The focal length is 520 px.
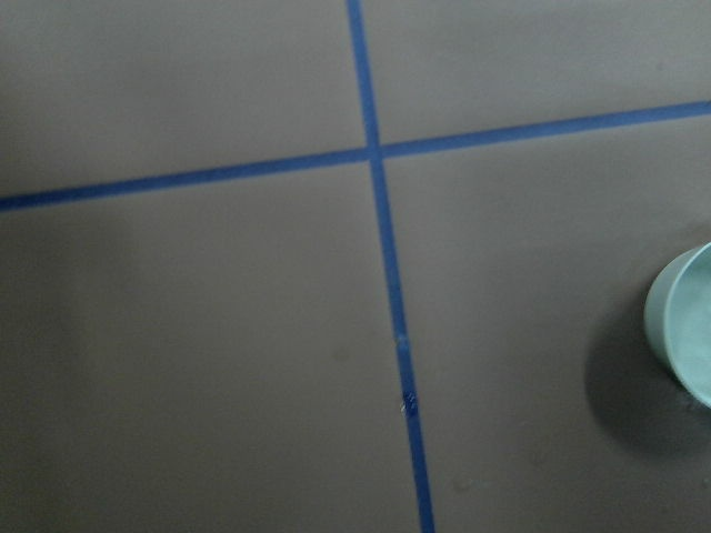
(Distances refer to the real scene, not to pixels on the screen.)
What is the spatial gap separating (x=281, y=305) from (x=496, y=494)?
20.0cm

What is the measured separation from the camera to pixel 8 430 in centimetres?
36.1

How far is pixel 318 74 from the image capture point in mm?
353

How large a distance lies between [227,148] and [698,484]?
1.324 feet

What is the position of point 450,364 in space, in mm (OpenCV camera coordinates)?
(66, 66, 359)

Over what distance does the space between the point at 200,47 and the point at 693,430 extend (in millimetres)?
432

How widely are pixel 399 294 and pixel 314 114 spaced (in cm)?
13.6

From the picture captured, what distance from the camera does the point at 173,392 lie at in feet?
1.182

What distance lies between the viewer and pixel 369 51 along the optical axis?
0.352 metres

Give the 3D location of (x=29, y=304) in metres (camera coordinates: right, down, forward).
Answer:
(-0.227, 0.025, 0.359)

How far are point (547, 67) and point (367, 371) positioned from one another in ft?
0.794

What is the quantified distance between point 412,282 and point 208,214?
0.487ft

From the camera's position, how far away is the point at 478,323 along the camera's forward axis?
0.358 metres

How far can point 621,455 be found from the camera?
1.181ft

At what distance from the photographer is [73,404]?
36.1 cm

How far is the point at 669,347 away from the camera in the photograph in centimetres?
33.4

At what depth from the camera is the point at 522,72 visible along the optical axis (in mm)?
352

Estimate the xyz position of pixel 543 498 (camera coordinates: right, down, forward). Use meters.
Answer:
(0.132, 0.160, 0.361)
